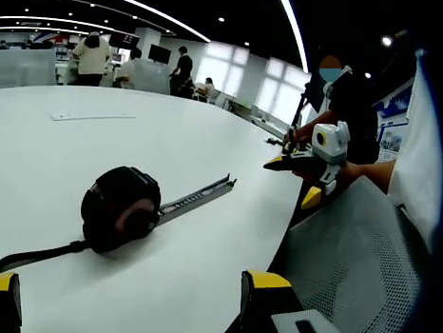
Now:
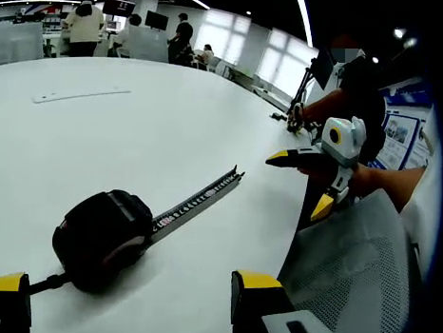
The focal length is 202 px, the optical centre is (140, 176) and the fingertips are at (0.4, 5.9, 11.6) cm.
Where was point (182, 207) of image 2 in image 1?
[182, 201]
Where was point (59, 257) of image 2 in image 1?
[86, 218]
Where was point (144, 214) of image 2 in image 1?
[154, 184]
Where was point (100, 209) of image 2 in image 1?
[121, 176]
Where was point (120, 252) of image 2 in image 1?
[134, 212]
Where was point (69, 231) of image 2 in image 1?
[98, 193]
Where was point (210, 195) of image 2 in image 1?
[206, 194]
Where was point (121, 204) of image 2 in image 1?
[137, 173]
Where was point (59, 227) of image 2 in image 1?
[89, 191]
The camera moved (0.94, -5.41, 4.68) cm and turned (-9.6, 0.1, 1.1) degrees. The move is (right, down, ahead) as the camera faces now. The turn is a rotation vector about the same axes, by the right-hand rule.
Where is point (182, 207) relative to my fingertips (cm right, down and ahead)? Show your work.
Same point in image 1: (182, 201)
Lens distortion: small
Corrected for the turn = (182, 201) rotated by (9.6, -0.1, -1.1) degrees = (182, 166)
Shift in y = 166 - 207 = -41 px
Pixels from centre = 166 - 176 = -10 px
Depth = (focal length * move down - pixels from centre * move ahead) / shift = (202 * (-5.41) - (-10) * 4.68) / (-41) = (-1092.82 - (-46.8)) / (-41) = -1046.02 / (-41) = 25.5 cm
Right of the camera: about 5.4 cm
Down from the camera: about 4.1 cm
Offset = (right, down, depth) - fingertips = (5.4, 4.1, 25.5) - (0.4, 5.9, 11.6) = (5.0, -1.8, 13.9) cm
Would closing now pinch that exact spot? no
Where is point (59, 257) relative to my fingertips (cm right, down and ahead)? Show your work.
Same point in image 1: (86, 218)
Lens distortion: too large to triangulate
Depth: about 14.8 cm
Right of the camera: about -6.6 cm
Down from the camera: about 6.7 cm
Offset = (right, down, depth) - fingertips = (-6.6, 6.7, 14.8) - (0.4, 5.9, 11.6) = (-7.0, 0.8, 3.2) cm
Would closing now pinch that exact spot? no
